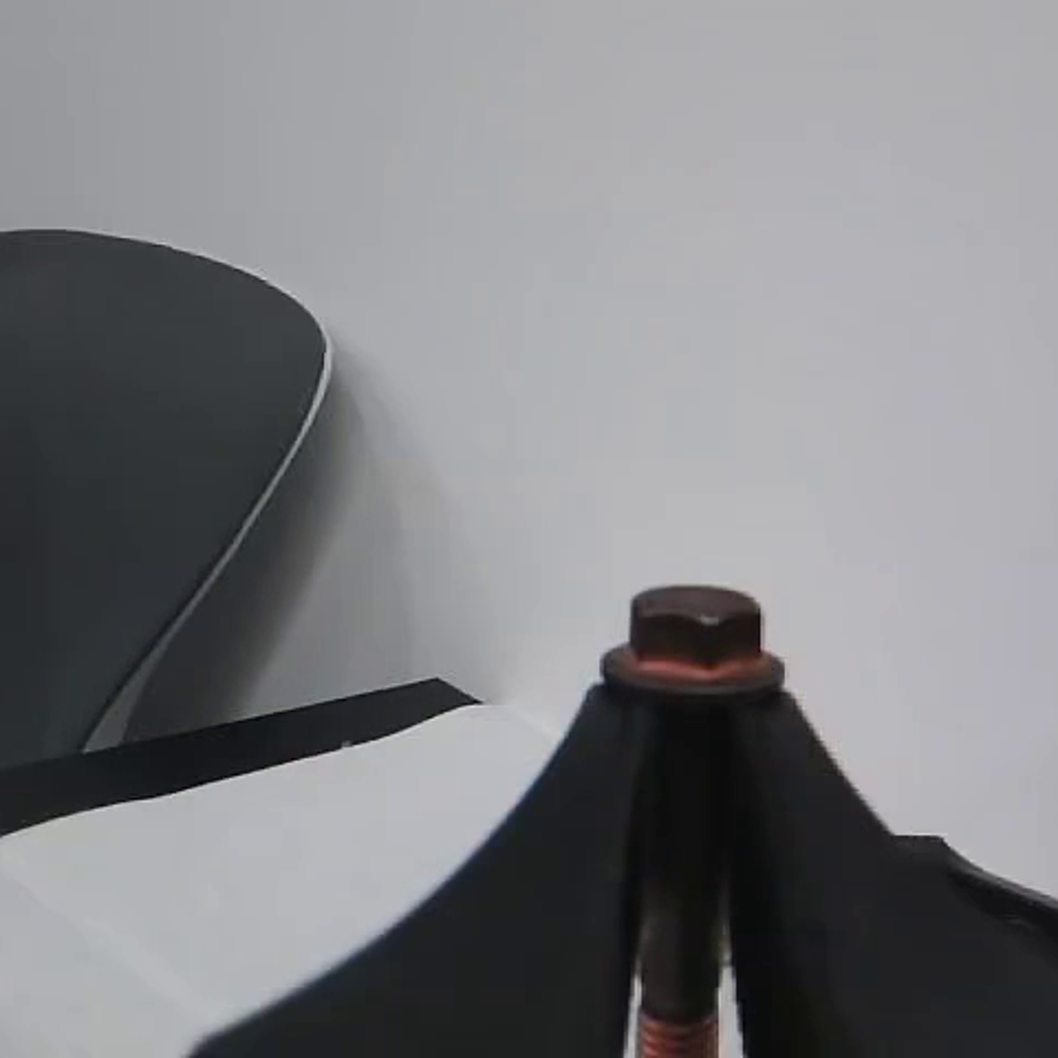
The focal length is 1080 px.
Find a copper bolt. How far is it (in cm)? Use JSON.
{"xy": [691, 644], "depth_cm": 11.2}
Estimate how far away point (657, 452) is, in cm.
74.2
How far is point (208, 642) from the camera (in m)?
0.968
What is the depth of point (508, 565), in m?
0.816
